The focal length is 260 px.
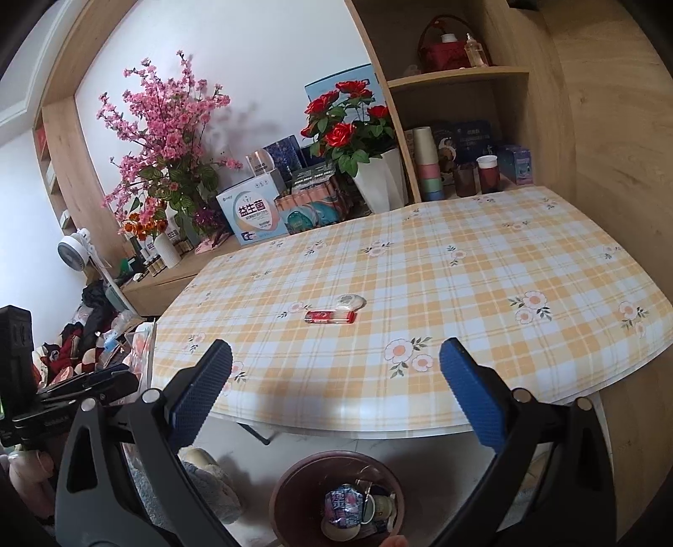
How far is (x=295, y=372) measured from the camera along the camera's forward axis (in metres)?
0.349

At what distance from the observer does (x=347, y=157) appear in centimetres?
63.3

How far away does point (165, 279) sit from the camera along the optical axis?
1154 mm

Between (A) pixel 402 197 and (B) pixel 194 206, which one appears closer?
(A) pixel 402 197

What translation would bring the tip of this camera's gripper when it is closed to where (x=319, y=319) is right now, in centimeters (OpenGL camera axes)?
(-2.9, -4.4, -28.6)

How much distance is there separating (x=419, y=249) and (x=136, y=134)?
3.910 feet

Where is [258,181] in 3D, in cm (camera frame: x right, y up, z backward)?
(-27.8, 31.2, -85.2)

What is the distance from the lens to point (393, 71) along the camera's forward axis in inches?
28.75

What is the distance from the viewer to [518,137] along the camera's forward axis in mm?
633

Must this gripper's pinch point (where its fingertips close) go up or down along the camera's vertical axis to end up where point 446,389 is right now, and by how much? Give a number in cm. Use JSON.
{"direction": "down", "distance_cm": 9.7}

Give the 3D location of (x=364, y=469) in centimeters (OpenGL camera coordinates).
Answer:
(6.0, -42.9, -43.5)

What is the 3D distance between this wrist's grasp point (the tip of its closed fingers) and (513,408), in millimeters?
89

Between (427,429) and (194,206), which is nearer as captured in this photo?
(427,429)

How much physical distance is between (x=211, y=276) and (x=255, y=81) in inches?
33.73

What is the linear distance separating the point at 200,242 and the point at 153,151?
64.6 centimetres

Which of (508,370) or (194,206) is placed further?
(194,206)

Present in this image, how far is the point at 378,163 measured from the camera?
2.190ft

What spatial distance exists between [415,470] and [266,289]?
628 millimetres

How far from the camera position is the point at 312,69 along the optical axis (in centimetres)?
81.6

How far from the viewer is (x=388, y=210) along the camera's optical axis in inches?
29.86

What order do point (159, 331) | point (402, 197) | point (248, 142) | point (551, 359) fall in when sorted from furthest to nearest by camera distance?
point (248, 142) → point (402, 197) → point (159, 331) → point (551, 359)

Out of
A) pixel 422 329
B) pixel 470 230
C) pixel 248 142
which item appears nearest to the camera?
pixel 422 329

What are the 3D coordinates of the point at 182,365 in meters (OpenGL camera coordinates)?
(-0.316, -0.196, -0.437)

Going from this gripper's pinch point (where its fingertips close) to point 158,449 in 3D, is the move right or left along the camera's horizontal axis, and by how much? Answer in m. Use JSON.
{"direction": "left", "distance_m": 0.046}

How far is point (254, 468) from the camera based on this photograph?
2.125 ft

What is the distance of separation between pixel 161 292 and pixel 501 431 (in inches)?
61.61

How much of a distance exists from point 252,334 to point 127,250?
6.451ft
